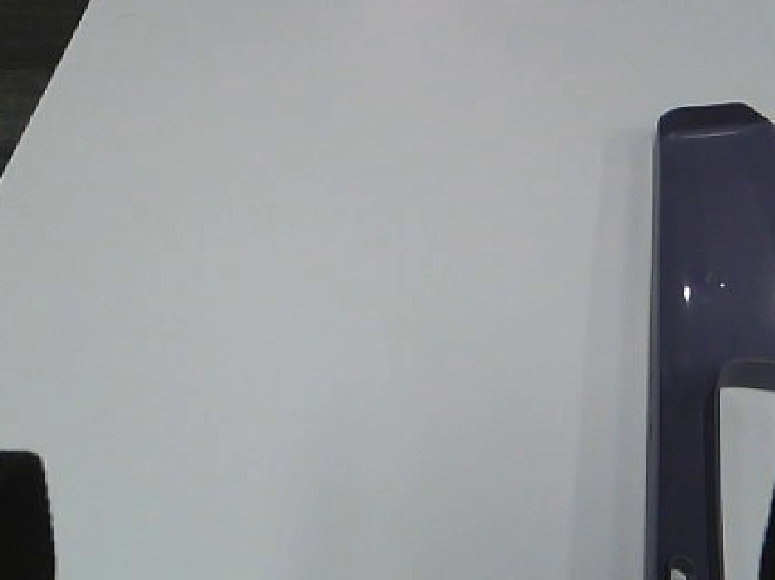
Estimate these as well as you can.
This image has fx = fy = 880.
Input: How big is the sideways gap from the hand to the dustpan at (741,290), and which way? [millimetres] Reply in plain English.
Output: With respect to the gripper tips, the lateral displacement of the dustpan at (741,290) is 173 mm to the right.
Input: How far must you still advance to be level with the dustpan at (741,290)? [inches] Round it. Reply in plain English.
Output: The forward distance from the fingertips along the tool axis to the dustpan at (741,290) is 13 in.
